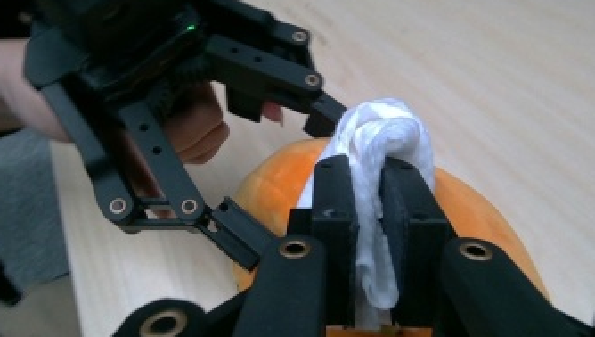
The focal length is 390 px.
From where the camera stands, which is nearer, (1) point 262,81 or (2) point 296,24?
(1) point 262,81

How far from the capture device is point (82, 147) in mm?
134

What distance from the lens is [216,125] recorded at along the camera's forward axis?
0.193 m

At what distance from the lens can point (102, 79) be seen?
13.8 centimetres

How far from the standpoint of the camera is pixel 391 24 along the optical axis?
0.406 m

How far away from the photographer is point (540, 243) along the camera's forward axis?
0.230 metres

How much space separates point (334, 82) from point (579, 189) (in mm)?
208

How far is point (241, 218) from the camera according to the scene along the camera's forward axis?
11.8 cm

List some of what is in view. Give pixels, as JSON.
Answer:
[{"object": "white wipe", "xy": [380, 166]}]

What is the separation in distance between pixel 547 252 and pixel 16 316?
1.261ft

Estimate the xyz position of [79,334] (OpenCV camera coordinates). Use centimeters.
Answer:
(-16.3, 12.4, 30.3)

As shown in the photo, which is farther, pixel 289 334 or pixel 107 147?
pixel 107 147

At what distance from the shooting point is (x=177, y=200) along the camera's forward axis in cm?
13.2

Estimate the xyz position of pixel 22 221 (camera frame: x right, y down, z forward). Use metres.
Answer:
(-0.773, 0.150, 1.144)

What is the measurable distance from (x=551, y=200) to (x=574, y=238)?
0.094ft

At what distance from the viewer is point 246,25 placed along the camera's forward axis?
0.540 feet

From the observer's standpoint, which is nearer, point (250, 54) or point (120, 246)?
point (250, 54)

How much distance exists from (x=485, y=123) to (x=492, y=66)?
0.080 meters
